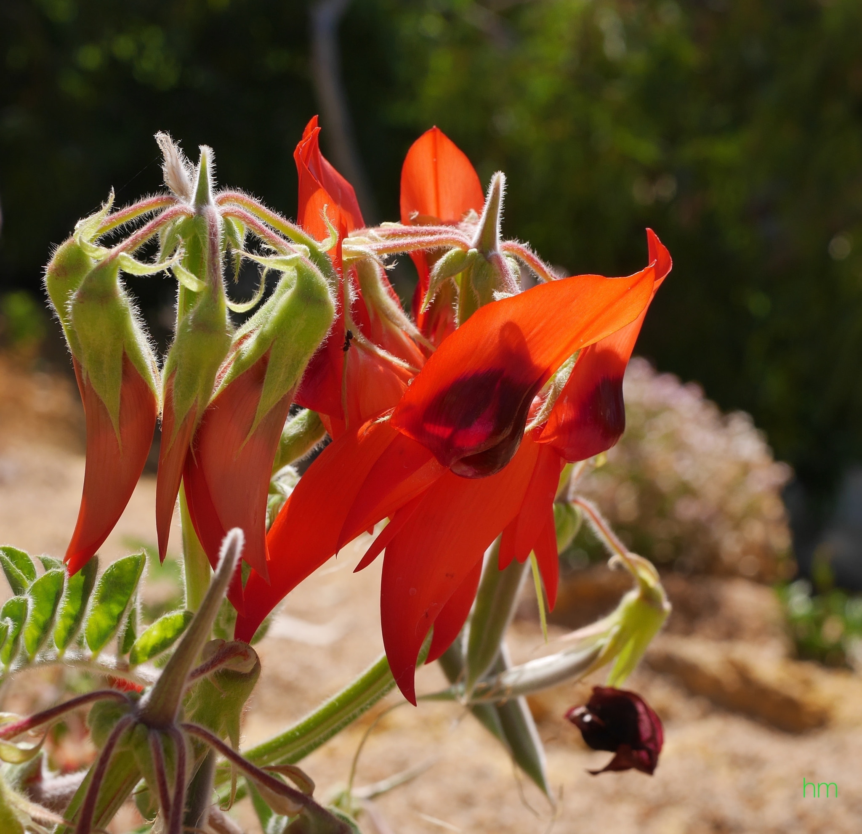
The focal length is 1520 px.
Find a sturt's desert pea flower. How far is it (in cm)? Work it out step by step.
Position in the image: (450, 466)
Edges: (246, 638), (653, 263)
Size in pixels = √((653 - 246)² + (638 - 263)²) = 553 px
Actual size ≈ 7.8 cm
Distance from the camera = focal length × actual size / size in pixels = 1520 × 7.8 / 553 = 21.4 cm
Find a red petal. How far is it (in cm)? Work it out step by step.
Position in the image: (442, 554)
Edges: (388, 655), (525, 443)
Size in pixels = √((525 - 388)² + (655 - 443)²) = 252 px
Actual size ≈ 3.6 cm
Distance from the camera = focal length × actual size / size in pixels = 1520 × 3.6 / 252 = 21.7 cm
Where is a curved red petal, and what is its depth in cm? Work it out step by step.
Position in the image: (510, 367)
Edges: (420, 442), (650, 266)
Size in pixels = √((650 - 420)² + (442 - 266)²) = 290 px
Actual size ≈ 3.9 cm
Distance from the camera = focal length × actual size / size in pixels = 1520 × 3.9 / 290 = 20.4 cm
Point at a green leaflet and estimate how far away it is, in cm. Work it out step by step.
Position in the image: (112, 600)
Edges: (90, 649), (134, 553)
Size in pixels = √((134 - 90)² + (649 - 553)²) = 106 px
Actual size ≈ 1.7 cm
Distance from the camera = focal length × actual size / size in pixels = 1520 × 1.7 / 106 = 24.4 cm
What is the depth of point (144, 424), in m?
0.213
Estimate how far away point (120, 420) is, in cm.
21.2
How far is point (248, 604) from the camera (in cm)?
21.3
